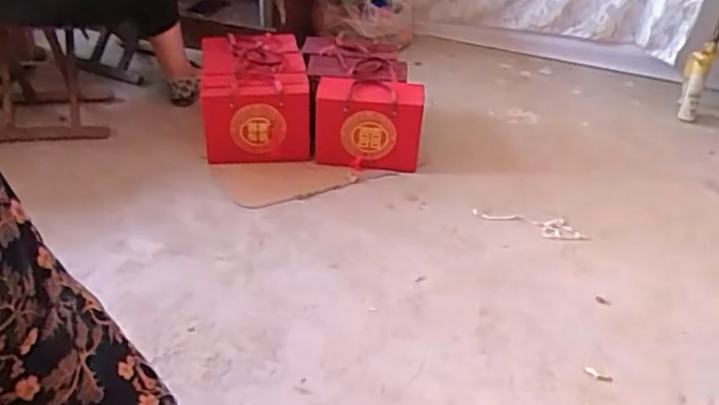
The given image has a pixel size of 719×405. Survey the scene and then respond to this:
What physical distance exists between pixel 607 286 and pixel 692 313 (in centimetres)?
15.7

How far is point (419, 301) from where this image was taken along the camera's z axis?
121.7 cm

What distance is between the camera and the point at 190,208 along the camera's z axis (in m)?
1.448

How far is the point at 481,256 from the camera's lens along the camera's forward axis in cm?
133.6

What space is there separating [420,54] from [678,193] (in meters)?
0.905

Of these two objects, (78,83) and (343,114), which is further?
(78,83)

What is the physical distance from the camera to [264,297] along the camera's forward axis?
1.198m

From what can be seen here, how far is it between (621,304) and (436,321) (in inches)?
14.73

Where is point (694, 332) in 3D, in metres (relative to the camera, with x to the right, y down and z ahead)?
(0.618, 0.240, 1.173)

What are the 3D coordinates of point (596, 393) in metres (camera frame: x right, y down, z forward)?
(0.397, 0.319, 1.065)

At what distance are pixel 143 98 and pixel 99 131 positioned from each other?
22.2 cm

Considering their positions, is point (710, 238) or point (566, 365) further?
point (710, 238)

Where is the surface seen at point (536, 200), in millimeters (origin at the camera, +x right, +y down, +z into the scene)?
(424, -5, 1529)

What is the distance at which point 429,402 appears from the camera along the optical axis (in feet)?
3.364

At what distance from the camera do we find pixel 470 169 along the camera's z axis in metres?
1.611

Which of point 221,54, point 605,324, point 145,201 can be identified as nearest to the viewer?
point 605,324

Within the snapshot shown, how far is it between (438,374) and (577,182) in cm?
76.2

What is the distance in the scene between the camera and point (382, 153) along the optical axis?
5.113ft

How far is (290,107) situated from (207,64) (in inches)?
10.97

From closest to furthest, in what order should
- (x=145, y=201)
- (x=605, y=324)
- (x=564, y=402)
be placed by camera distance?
(x=564, y=402) < (x=605, y=324) < (x=145, y=201)

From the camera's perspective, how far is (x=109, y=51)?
202.4 centimetres

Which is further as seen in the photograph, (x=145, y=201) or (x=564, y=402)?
(x=145, y=201)

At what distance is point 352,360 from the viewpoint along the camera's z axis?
1.095m
